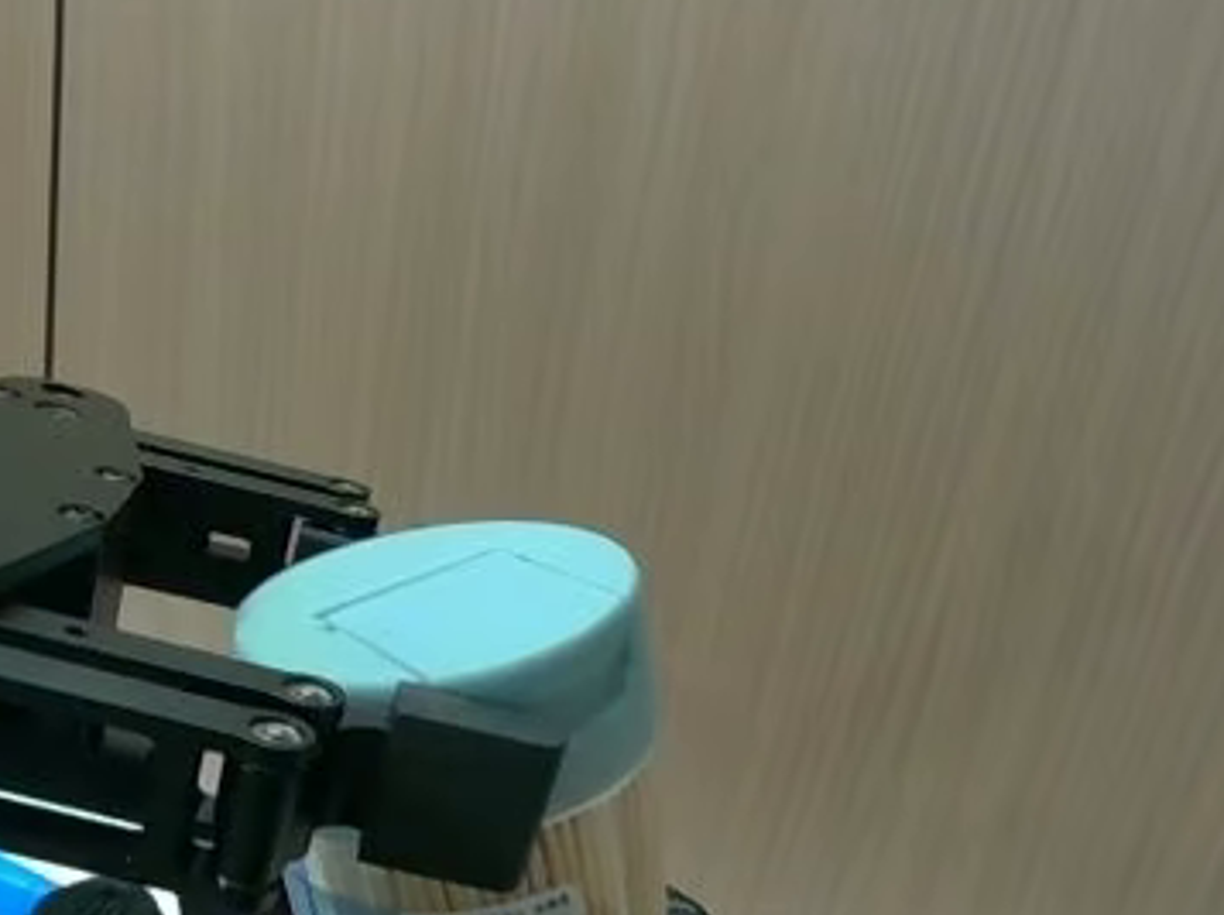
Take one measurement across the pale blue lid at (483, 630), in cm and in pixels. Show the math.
Actual span ≈ 4.6 cm
Endpoints: (321, 555), (656, 711)
Span in pixels = √((656 - 321)² + (711 - 555)²) = 370 px
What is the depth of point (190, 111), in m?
0.607
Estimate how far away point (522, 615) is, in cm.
14.8
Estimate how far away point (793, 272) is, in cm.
51.9
